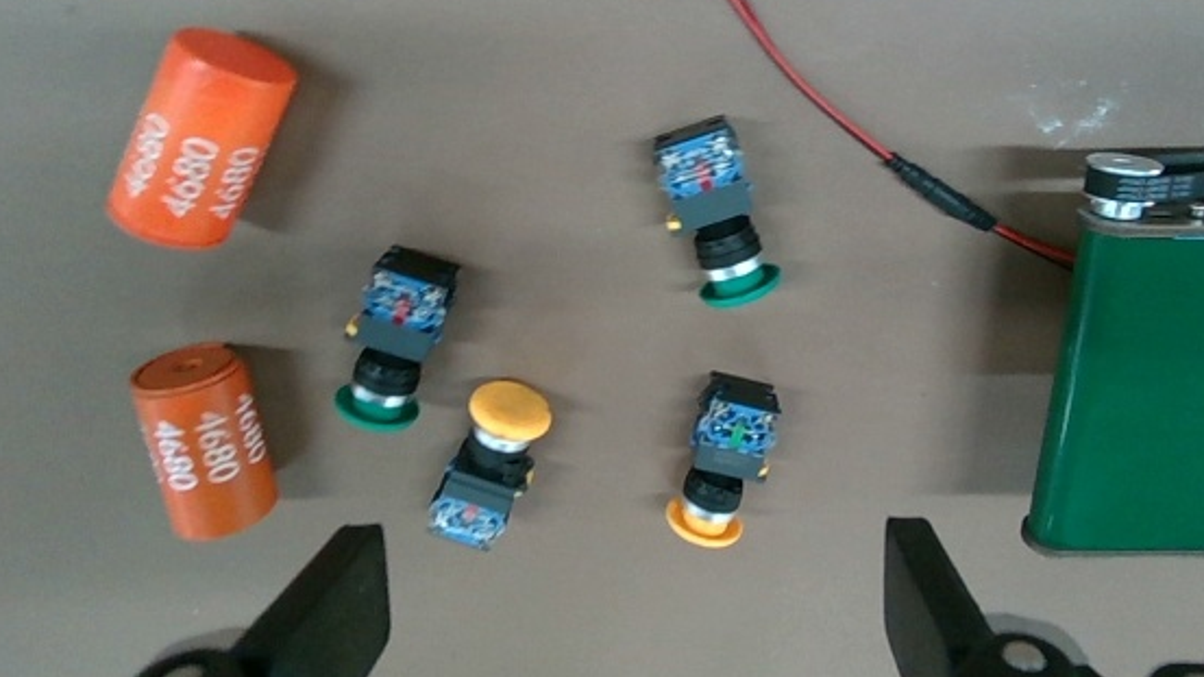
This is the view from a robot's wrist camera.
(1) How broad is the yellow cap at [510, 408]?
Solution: 1.5 in
